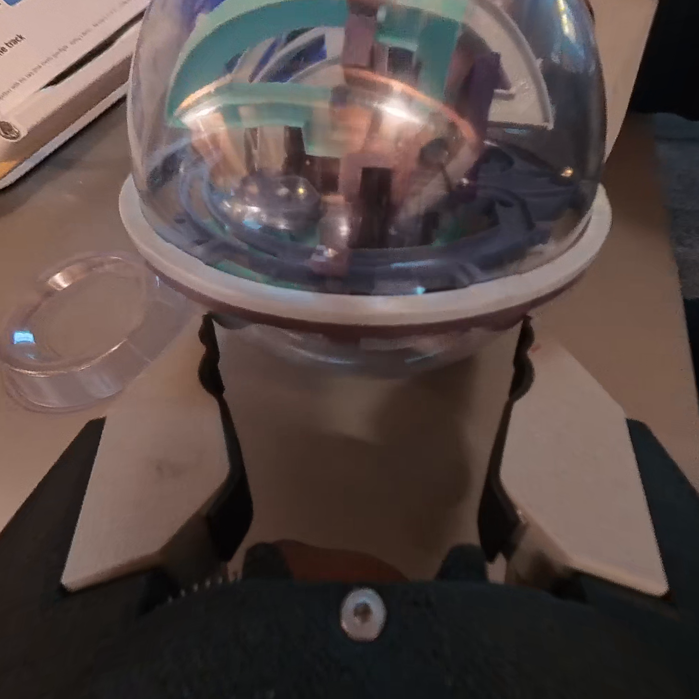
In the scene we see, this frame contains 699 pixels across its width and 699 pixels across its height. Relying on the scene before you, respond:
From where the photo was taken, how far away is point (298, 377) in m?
0.202

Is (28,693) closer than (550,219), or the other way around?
(28,693)

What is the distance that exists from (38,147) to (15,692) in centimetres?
37.1

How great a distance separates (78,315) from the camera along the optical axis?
0.243 meters

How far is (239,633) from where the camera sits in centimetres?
4.9

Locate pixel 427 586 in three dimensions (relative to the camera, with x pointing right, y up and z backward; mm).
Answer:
(11, -32, -53)

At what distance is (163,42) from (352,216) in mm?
57

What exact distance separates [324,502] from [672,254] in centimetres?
22.7

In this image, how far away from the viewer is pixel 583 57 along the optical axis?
0.279ft

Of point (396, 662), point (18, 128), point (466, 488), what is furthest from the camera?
point (18, 128)

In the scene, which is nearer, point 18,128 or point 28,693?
point 28,693

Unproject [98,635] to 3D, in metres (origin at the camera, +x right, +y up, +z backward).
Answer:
(-0.033, -0.038, -0.053)

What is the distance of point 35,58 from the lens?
11.58 inches

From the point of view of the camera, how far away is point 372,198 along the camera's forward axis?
73mm

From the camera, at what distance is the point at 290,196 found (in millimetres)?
74

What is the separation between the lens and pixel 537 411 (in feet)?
0.277

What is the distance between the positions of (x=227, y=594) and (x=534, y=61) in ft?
0.367

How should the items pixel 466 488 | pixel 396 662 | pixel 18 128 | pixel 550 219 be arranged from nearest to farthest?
pixel 396 662
pixel 550 219
pixel 466 488
pixel 18 128

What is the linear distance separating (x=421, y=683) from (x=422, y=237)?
68 millimetres

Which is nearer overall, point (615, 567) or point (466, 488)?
point (615, 567)

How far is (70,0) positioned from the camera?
0.313m

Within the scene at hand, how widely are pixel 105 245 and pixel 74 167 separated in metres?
0.118

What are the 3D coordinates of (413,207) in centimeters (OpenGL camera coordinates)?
(1.3, 2.8, -7.4)
